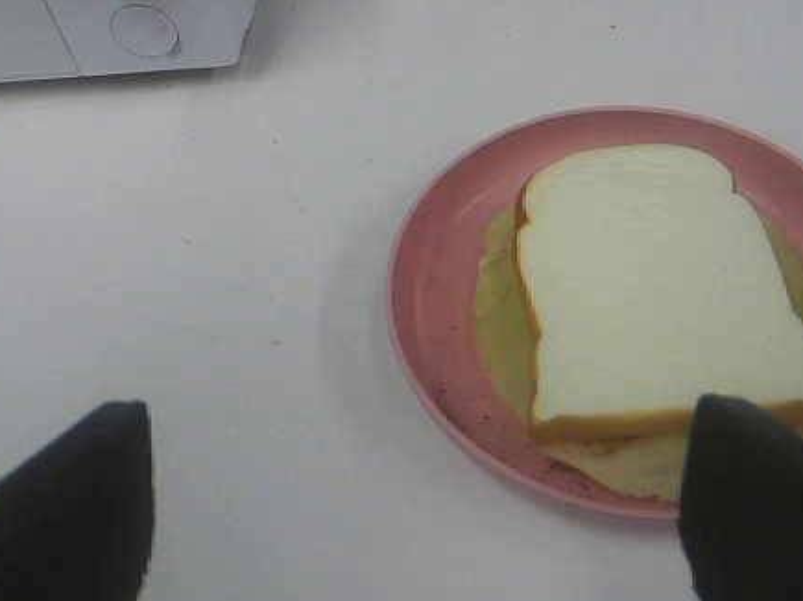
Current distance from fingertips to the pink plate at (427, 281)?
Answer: About 0.308 m
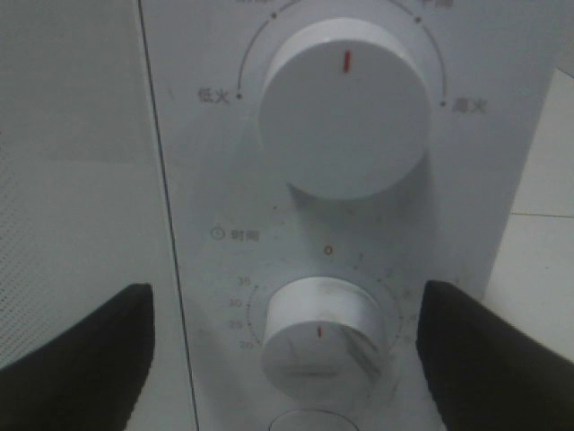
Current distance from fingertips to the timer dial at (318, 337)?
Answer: About 0.012 m
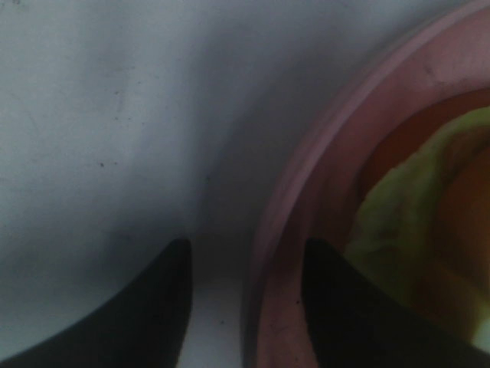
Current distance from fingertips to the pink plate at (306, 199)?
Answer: About 0.029 m
